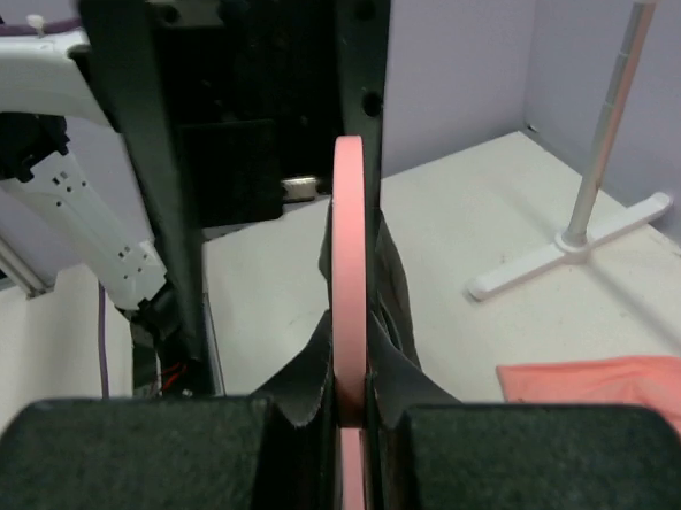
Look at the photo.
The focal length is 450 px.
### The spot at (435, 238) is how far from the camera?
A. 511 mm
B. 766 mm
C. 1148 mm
B

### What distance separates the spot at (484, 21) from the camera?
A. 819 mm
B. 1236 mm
A

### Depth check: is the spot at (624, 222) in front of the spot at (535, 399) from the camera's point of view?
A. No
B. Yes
A

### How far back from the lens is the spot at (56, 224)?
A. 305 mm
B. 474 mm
B

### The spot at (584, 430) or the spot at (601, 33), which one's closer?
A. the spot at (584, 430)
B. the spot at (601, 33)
A

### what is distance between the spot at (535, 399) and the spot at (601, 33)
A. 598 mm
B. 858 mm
A

